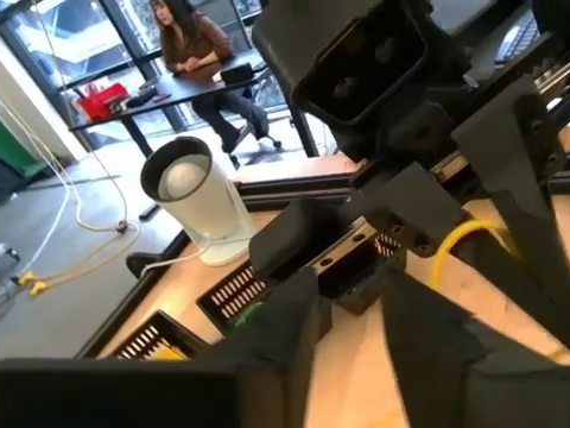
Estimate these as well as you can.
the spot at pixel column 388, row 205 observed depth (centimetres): 14
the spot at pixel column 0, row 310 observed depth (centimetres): 270
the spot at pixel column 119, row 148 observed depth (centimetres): 469
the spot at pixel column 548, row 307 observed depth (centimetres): 11
